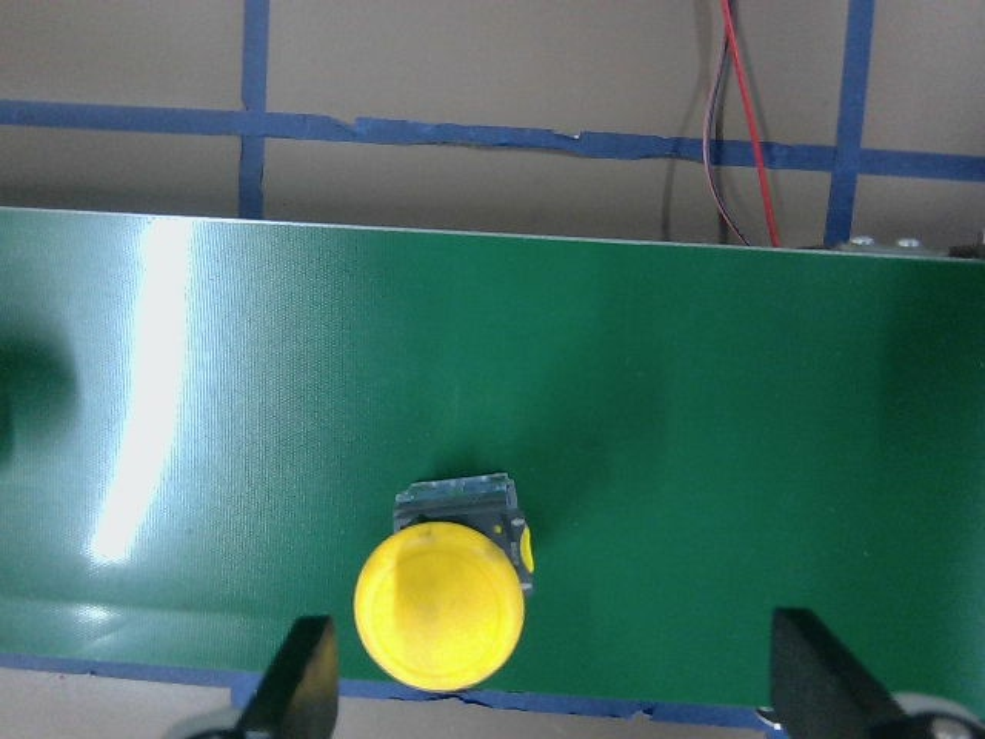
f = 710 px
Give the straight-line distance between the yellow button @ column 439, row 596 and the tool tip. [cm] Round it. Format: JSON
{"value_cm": 3}
